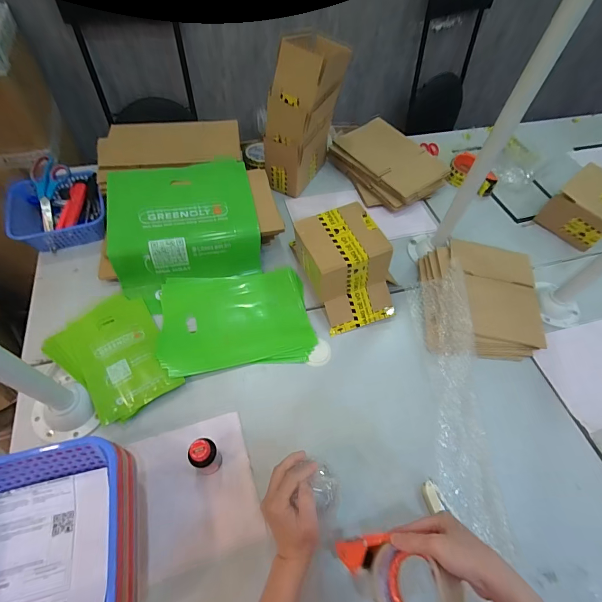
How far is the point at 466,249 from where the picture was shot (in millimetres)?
808

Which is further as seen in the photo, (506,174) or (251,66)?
(251,66)

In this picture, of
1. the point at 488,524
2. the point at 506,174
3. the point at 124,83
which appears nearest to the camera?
the point at 488,524

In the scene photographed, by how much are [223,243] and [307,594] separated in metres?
0.617

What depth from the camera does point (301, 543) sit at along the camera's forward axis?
0.416 metres

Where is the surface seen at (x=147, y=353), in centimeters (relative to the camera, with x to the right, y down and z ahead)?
(-29.9, 10.3, 66.2)

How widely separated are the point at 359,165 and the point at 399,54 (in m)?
0.806

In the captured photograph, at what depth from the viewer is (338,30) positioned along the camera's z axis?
1.247 meters

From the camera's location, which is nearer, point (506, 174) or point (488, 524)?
point (488, 524)

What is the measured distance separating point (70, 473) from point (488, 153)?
854 millimetres

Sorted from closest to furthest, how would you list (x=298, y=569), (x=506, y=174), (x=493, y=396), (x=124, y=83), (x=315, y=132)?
(x=298, y=569)
(x=493, y=396)
(x=315, y=132)
(x=506, y=174)
(x=124, y=83)

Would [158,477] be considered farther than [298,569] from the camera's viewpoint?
Yes

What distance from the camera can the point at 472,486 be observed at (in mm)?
559

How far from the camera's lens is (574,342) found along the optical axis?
757 millimetres

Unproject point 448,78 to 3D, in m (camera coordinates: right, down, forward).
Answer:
(0.634, -0.953, 1.463)

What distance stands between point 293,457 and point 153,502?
247 mm

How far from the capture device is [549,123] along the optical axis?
1198 millimetres

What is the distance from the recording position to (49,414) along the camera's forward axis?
0.586 meters

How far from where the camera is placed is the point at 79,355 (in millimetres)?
631

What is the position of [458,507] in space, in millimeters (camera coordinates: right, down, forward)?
(251, 330, 544)

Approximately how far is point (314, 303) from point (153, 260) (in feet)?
1.158

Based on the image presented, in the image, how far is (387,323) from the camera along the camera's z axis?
2.432ft

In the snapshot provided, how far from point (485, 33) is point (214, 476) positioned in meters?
1.844
